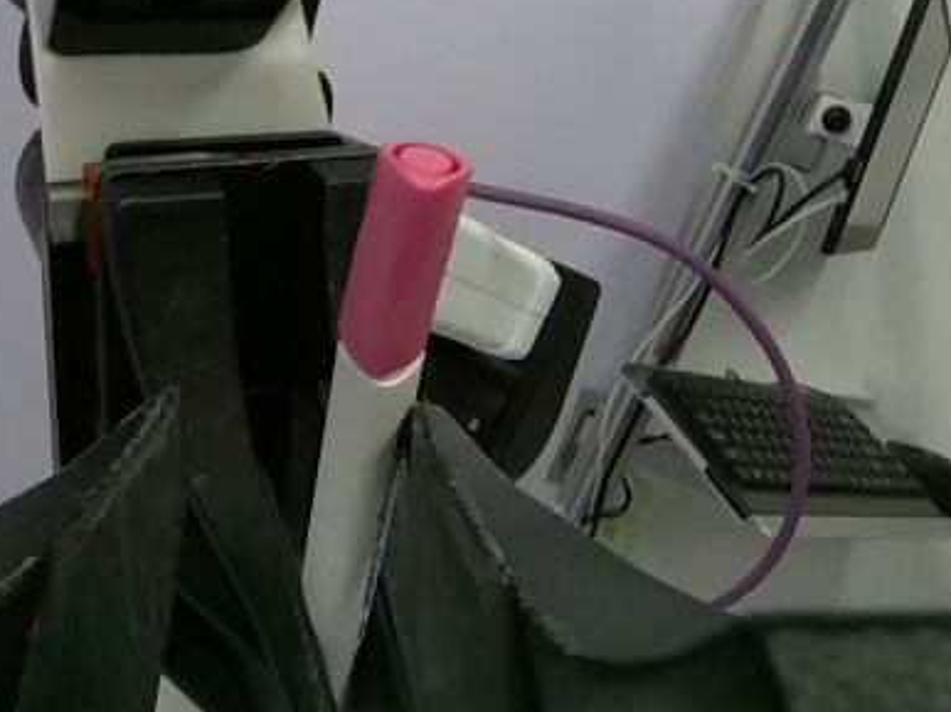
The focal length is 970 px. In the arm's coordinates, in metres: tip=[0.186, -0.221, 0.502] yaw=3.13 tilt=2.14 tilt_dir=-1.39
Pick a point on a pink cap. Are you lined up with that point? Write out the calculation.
Pink cap: at (417, 178)
Spot straight below the gripper: (295, 421)
Offset right in the picture ~ 0.003 m
Offset up in the picture ~ -0.019 m (measured in the arm's xy plane; from this camera angle, the point appears above the landing spot)
Picture right, in the arm's axes = (cos(yaw), sin(yaw)) = (cos(3.13), sin(3.13)) = (-1.000, 0.012)
Picture up, in the arm's axes = (-sin(yaw), cos(yaw)) = (-0.012, -1.000)
Move = offset right * picture right + offset up * picture up = 0.003 * (-1.000, 0.012) + (-0.019) * (-0.012, -1.000) = (-0.003, 0.019) m
New position = tip + move = (0.186, -0.221) + (-0.003, 0.019) = (0.183, -0.202) m
Distance to move = sqrt((-0.003)**2 + 0.019**2) = 0.019 m
Lined up (within 0.02 m)? 0.019 < 0.02, so yes
